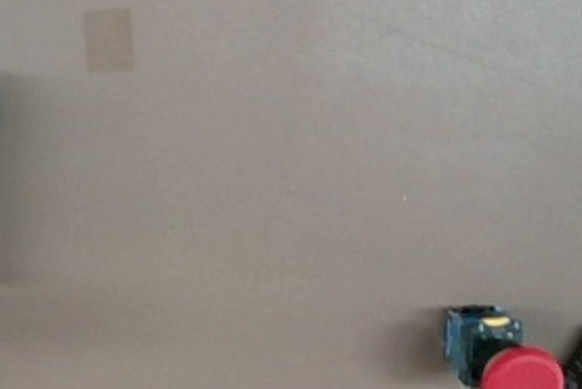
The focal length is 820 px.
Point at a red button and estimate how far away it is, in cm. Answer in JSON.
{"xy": [520, 379], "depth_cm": 38.0}
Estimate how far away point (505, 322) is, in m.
0.413
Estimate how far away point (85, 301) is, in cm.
44.6
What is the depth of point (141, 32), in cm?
40.3
